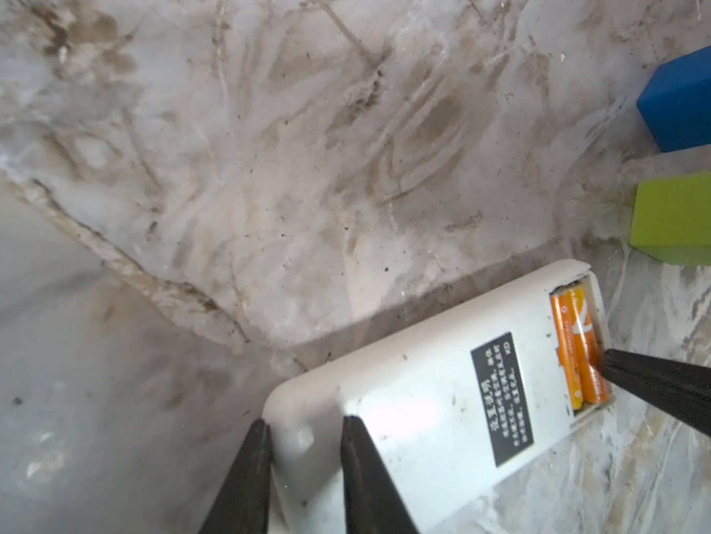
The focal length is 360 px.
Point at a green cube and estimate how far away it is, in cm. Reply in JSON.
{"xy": [698, 218], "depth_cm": 14.5}
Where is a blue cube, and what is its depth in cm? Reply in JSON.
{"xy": [705, 93], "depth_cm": 14.9}
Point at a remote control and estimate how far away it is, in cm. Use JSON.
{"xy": [419, 400], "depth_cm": 10.4}
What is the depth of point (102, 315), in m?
0.09
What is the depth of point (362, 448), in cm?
8.0
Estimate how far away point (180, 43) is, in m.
0.10
